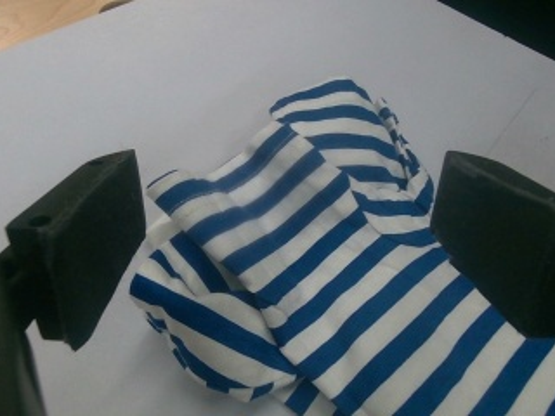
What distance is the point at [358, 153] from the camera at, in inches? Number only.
8.0
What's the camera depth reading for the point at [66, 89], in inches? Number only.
9.7
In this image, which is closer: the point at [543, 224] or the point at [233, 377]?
point at [543, 224]
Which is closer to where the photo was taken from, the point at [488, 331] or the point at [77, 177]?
point at [77, 177]
